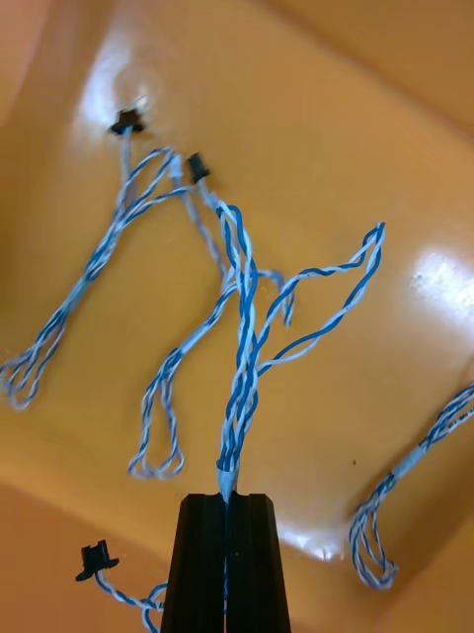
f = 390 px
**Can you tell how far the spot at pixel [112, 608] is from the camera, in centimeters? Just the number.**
19.9

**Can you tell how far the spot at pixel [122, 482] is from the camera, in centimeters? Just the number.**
21.1

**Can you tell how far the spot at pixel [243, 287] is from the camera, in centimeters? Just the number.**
18.0

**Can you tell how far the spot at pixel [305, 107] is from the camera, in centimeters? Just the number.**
16.3

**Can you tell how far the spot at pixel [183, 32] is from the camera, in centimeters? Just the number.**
15.6

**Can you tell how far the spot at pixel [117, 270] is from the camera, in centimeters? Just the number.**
18.2

